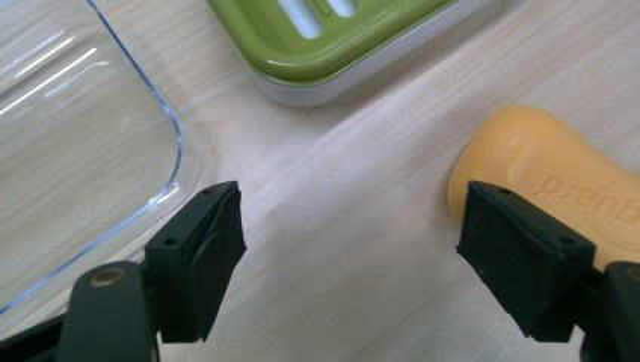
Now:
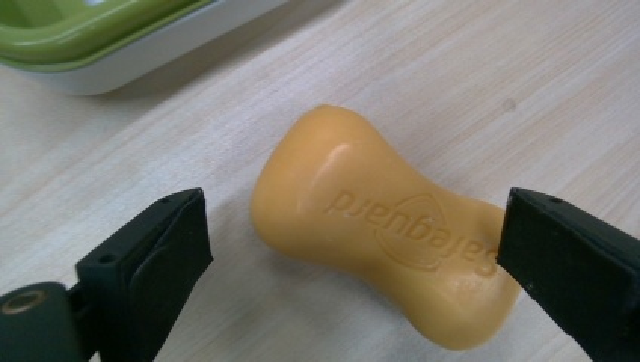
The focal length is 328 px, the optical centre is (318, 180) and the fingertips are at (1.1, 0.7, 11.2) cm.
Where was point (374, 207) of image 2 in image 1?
[582, 190]
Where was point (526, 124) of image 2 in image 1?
out of view
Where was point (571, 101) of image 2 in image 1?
out of view
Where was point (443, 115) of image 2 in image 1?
[611, 111]
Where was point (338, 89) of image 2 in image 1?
[505, 93]
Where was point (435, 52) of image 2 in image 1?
[598, 51]
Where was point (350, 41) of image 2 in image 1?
[513, 49]
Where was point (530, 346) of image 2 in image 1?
out of view
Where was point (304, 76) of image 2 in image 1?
[473, 82]
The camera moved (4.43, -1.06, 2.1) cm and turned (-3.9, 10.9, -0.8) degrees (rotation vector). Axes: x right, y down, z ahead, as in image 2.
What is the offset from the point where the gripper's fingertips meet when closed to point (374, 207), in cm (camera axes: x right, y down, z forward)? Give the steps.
Match in image 1: (582, 190)
Lens distortion: small
Corrected for the turn = (582, 190) rotated by (3.9, -10.9, 0.8) degrees = (492, 171)
Disparity in x = 492 − 374 = 118 px
Pixels from centre = 492 − 318 = 174 px
Depth = (focal length × move right − pixels from centre × move ahead) / disparity = (328 × 4.43 − 174 × 2.1) / 118 = (1453.04 − 365.4) / 118 = 1087.64 / 118 = 9.2 cm
Right of the camera = (x − centre x) × depth / focal length = (374 − 318) × 9.2 / 328 = 1.6 cm
Down from the camera = (y − centre y) × depth / focal length = (207 − 180) × 9.2 / 328 = 0.8 cm
From the fingertips = (right, down, depth) − fingertips = (1.6, 0.8, 9.2) − (1.1, 0.7, 11.2) = (0.5, 0.1, -2.0) cm
Between the fingers? yes
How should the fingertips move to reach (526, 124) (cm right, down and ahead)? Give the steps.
Match in image 1: out of view, so can't triangulate
Depth ≈ 13.7 cm
Right of the camera = (x − centre x) × depth / focal length = (526 − 318) × 13.7 / 328 = 8.7 cm
Down from the camera = (y − centre y) × depth / focal length = (124 − 180) × 13.7 / 328 = -2.3 cm
From the fingertips = (right, down, depth) − fingertips = (8.7, -2.3, 13.7) − (1.1, 0.7, 11.2) = (7.6, -3.0, 2.5) cm
Between the fingers? no
